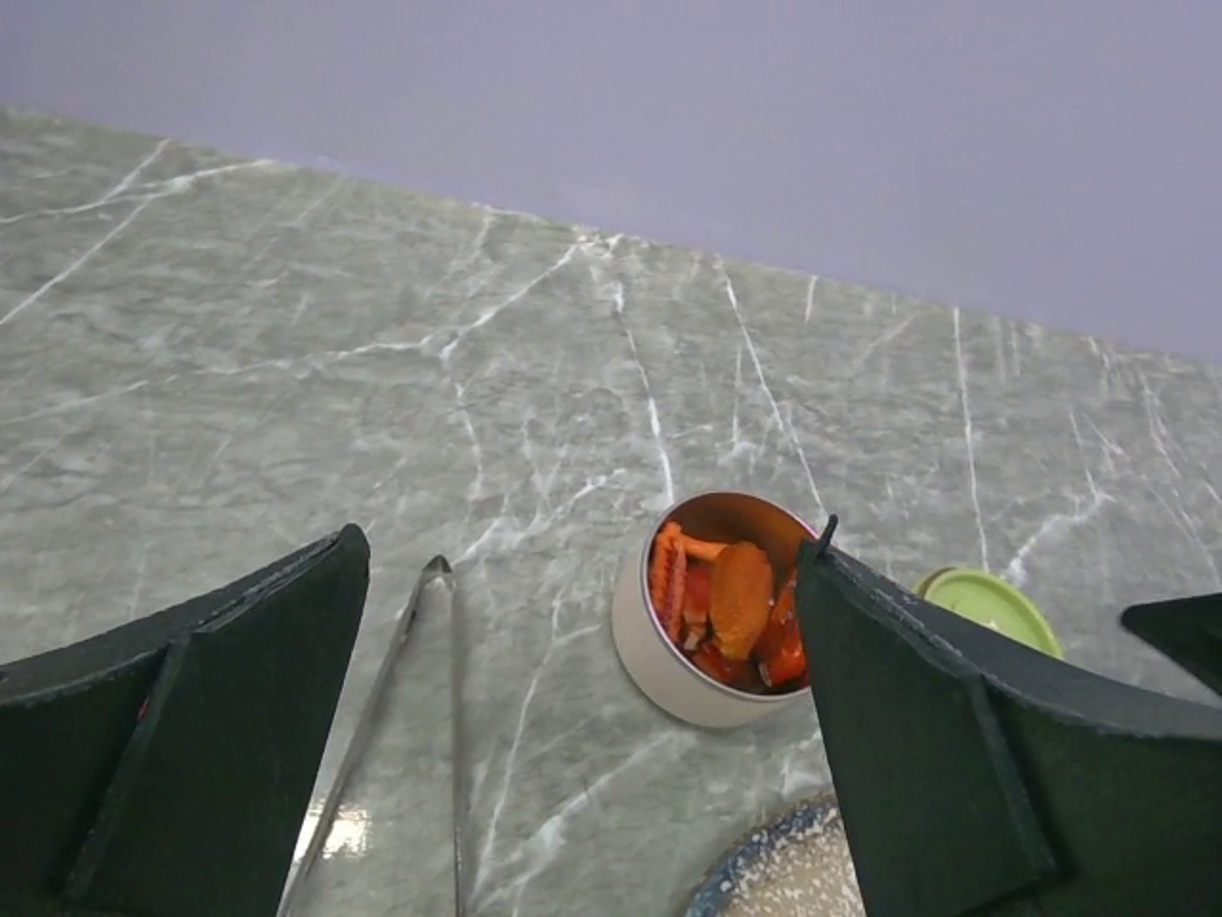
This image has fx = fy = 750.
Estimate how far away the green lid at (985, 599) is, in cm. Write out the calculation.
Physical size ≈ 8.7 cm
Opposite edges: (933, 575), (1051, 629)
Size in pixels = √((1051 - 933)² + (629 - 575)²) = 130 px
Distance from the camera = focal length · physical size / size in pixels = 750 · 8.7 / 130 = 50.2 cm
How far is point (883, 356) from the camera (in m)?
0.619
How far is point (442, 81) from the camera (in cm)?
50.3
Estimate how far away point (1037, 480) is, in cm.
59.2
